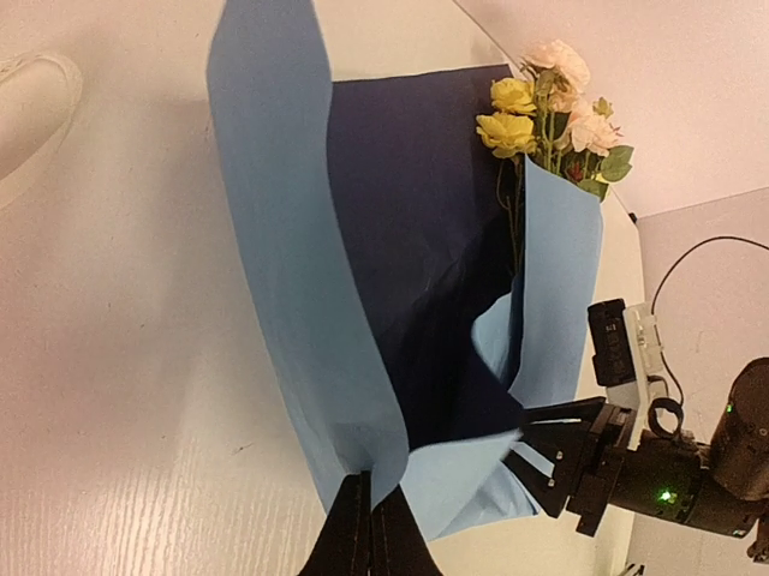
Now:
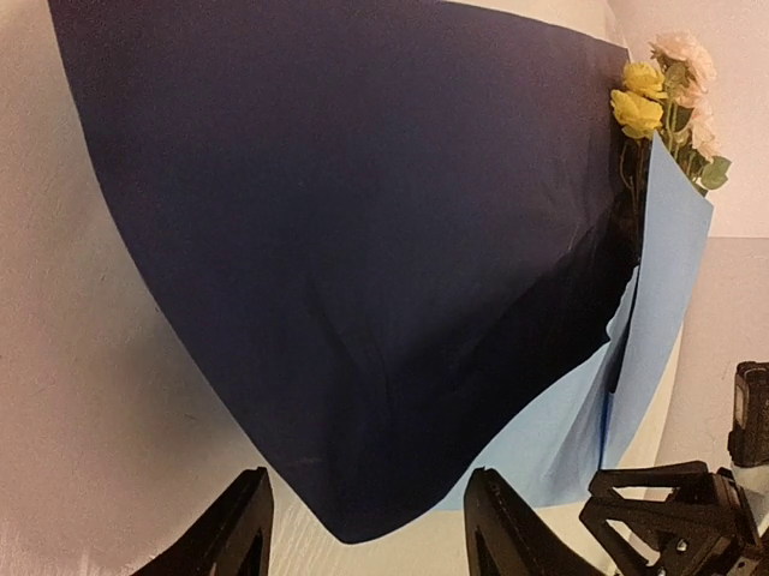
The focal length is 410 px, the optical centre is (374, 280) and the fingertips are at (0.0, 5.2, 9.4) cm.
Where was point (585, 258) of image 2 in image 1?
[451, 289]
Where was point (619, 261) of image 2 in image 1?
[501, 278]
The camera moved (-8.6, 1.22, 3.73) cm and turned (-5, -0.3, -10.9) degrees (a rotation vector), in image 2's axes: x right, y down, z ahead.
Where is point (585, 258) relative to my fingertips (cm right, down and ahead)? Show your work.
Match in image 1: (451, 289)
Lens distortion: too large to triangulate
Estimated depth ≈ 23.8 cm
Right of the camera ≈ 13.5 cm
Down from the camera ≈ -1.4 cm
Offset = (right, down, depth) - fingertips = (13.5, -1.4, 23.8) - (0.0, 5.2, 9.4) = (13.5, -6.6, 14.4) cm
Would the fingertips close on that exact spot? no
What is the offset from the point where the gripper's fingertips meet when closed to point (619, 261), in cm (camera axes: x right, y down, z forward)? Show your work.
Match in image 1: (501, 278)
Lens distortion: too large to triangulate
Estimated depth ≈ 26.1 cm
Right of the camera ≈ 17.8 cm
Down from the camera ≈ -1.4 cm
Offset = (right, down, depth) - fingertips = (17.8, -1.4, 26.1) - (0.0, 5.2, 9.4) = (17.8, -6.6, 16.7) cm
Would the fingertips close on that exact spot? no
